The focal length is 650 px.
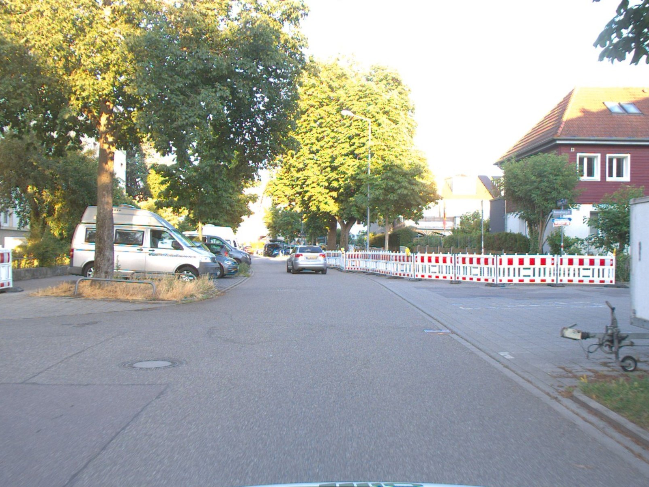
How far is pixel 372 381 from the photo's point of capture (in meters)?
7.20

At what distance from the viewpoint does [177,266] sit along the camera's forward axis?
2148cm

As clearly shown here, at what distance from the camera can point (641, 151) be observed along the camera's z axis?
99.0 feet

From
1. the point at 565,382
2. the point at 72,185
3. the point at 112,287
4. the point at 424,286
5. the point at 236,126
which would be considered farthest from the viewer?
the point at 72,185

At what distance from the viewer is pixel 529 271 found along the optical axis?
2927cm

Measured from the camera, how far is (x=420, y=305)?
16603 mm

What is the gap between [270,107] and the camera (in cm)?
2146

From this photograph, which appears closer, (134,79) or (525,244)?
(134,79)

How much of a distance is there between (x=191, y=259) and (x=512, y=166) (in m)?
15.4

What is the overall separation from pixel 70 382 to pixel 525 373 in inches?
208

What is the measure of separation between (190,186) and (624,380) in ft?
85.4

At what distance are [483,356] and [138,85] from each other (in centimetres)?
943

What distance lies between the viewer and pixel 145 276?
21.5m

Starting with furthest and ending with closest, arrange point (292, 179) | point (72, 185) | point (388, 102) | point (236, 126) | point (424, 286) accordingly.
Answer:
1. point (292, 179)
2. point (388, 102)
3. point (72, 185)
4. point (424, 286)
5. point (236, 126)

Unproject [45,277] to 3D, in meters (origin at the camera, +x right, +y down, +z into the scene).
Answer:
(-10.24, 1.20, 24.27)

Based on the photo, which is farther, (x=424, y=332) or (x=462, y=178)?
(x=462, y=178)

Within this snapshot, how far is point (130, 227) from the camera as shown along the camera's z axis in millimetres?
21683

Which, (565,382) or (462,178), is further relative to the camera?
(462,178)

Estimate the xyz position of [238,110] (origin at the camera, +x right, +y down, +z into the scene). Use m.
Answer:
(-2.46, -3.62, 18.78)

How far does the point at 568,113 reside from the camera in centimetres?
3168

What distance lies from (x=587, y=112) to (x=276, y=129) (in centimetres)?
1866

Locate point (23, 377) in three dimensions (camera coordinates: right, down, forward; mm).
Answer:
(-3365, 1427, 7395)

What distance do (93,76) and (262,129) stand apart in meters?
6.68
